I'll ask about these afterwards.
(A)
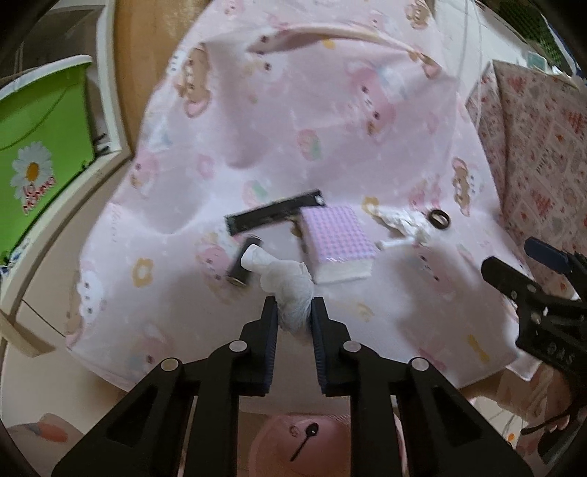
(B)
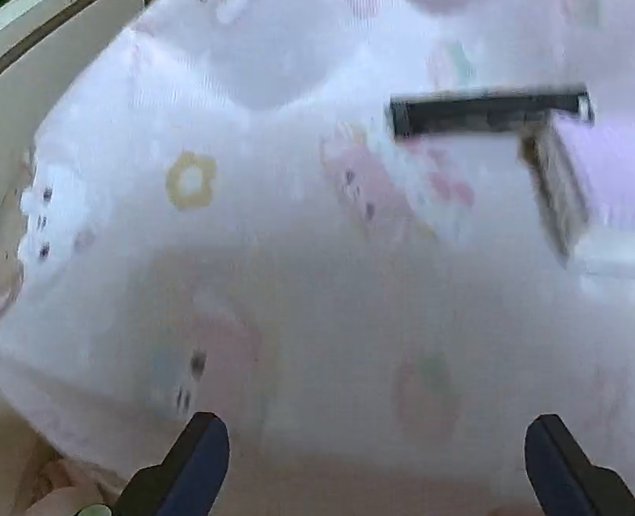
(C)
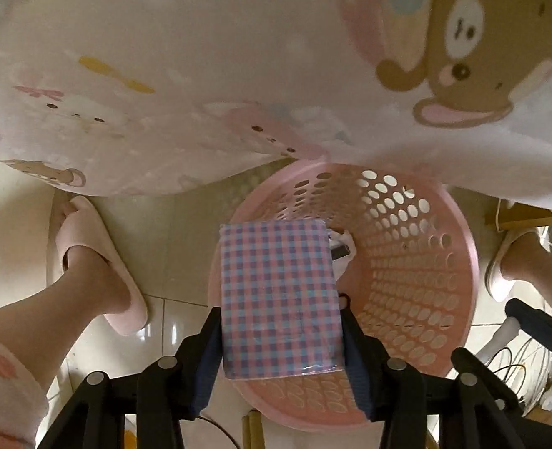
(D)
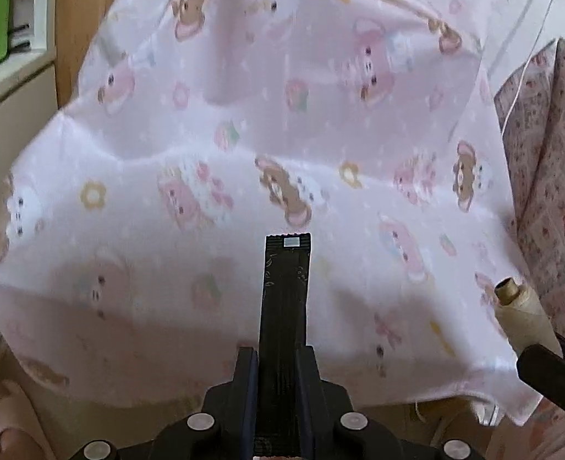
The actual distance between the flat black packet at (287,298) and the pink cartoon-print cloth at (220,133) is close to 23.6 cm.
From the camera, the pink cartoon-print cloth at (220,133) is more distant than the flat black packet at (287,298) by 18.8 cm.
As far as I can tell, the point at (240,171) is 32.7 cm from the camera.
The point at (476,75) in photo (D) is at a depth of 30.5 cm.
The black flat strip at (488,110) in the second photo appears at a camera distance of 21.5 cm.
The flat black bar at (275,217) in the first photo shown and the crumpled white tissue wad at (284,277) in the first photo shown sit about 11.4 cm from each other.
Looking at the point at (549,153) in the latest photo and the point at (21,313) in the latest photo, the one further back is the point at (549,153) in the latest photo.
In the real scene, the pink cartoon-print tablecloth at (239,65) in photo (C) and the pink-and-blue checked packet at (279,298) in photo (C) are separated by 8.8 cm, point to point.
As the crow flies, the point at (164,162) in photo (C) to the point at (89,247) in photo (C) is 26.0 cm.
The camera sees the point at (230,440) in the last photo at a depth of 6.9 cm.
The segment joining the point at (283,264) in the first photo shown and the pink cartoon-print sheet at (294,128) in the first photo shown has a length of 14.9 cm.
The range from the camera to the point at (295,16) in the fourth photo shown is 26.9 cm.
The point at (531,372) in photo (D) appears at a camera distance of 11.3 cm.
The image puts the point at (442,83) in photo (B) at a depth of 23.8 cm.
